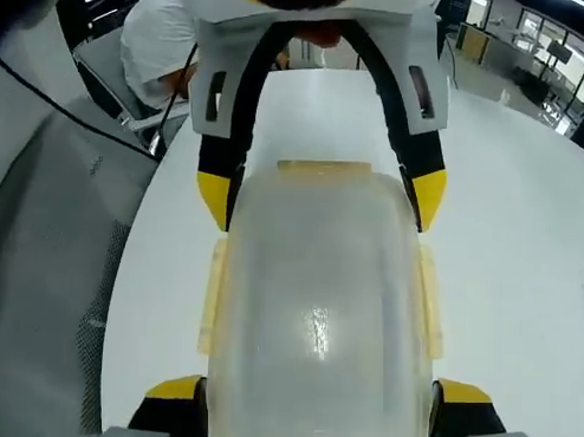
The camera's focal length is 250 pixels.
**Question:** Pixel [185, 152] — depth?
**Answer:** It's about 31.1 cm away.

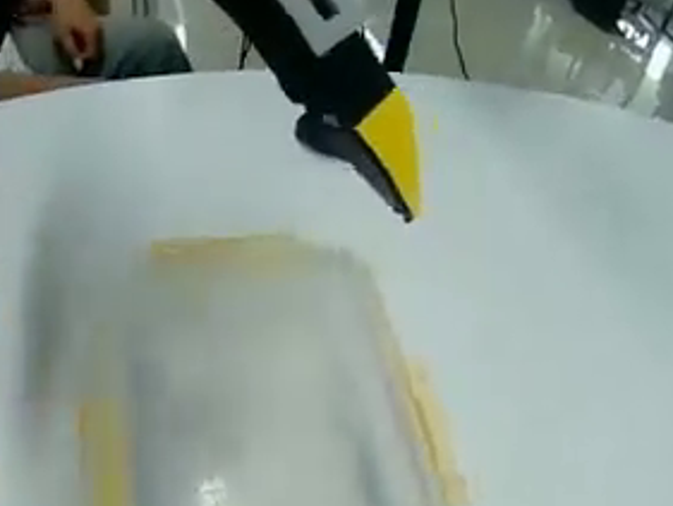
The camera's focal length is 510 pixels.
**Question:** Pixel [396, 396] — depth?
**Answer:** It's about 25.3 cm away.

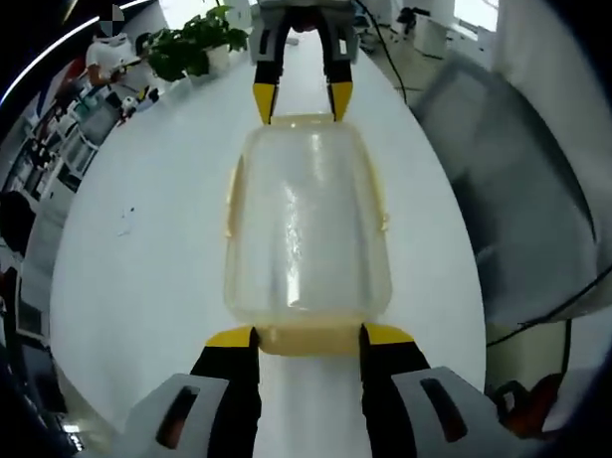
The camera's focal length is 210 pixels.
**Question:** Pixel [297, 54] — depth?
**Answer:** It's about 55.2 cm away.

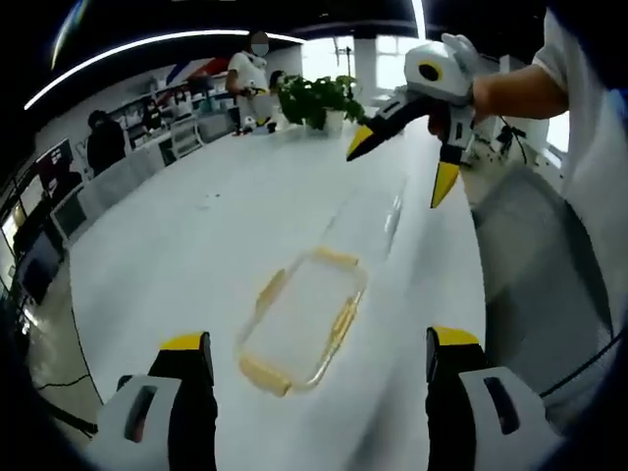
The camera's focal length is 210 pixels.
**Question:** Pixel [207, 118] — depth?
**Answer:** It's about 227.7 cm away.

